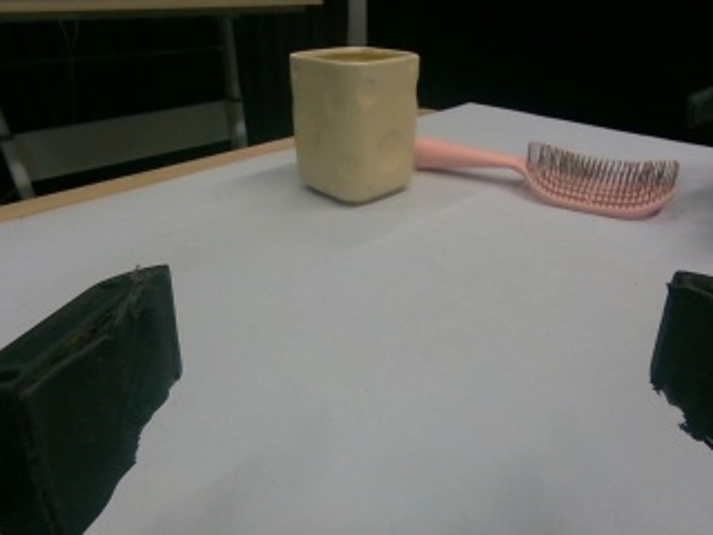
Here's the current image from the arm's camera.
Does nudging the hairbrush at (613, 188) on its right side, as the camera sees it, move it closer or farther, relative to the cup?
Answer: closer
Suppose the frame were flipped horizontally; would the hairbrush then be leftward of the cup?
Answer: yes
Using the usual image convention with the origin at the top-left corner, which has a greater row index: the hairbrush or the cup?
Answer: the hairbrush
